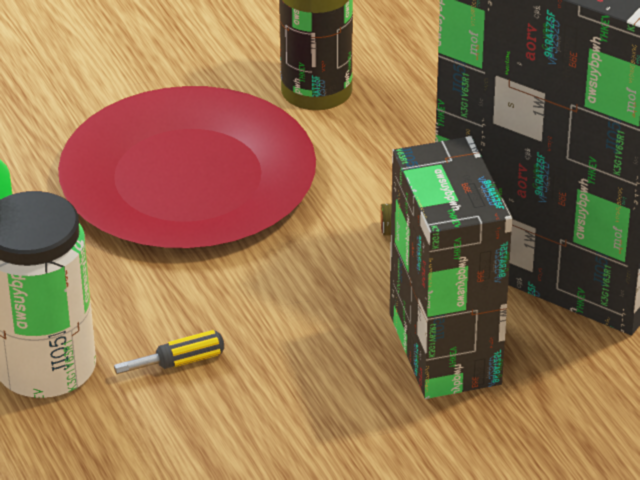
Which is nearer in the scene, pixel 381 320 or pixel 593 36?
pixel 593 36

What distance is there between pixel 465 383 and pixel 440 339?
55 mm

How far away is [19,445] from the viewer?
1.751m

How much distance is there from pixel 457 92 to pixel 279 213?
21.3 cm

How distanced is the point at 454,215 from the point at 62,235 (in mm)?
282

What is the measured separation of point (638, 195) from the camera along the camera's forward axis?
174.8 cm

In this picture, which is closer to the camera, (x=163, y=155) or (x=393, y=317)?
(x=393, y=317)

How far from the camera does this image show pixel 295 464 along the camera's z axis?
1.734m

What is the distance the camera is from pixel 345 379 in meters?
1.802

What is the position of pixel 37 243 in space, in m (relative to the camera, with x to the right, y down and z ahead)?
(-0.202, 0.003, 1.697)

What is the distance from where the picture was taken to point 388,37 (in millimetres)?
2137

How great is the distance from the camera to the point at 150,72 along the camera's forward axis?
209.9cm

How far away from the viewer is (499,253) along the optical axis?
1.707 m

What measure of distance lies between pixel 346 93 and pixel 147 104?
6.81 inches

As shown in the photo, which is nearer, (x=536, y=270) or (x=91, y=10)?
(x=536, y=270)

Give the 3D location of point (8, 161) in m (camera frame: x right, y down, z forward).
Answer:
(-0.263, -0.066, 2.005)

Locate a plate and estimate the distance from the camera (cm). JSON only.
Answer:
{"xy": [187, 166], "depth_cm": 199.2}

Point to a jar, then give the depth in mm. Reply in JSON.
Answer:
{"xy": [43, 296], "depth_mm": 1716}

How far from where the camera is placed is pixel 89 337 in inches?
69.99
